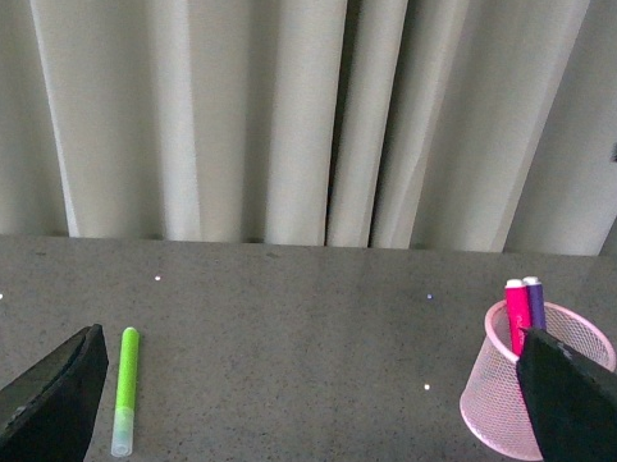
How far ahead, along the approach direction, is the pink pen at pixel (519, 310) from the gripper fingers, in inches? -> 8.7 in
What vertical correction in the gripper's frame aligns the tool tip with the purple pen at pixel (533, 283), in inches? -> 5.6 in down
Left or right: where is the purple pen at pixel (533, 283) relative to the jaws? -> right
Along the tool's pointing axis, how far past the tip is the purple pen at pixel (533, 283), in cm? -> 22.5 cm
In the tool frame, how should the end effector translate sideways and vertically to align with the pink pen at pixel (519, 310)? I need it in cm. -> 18.2 cm to the right, then 16.3 cm down
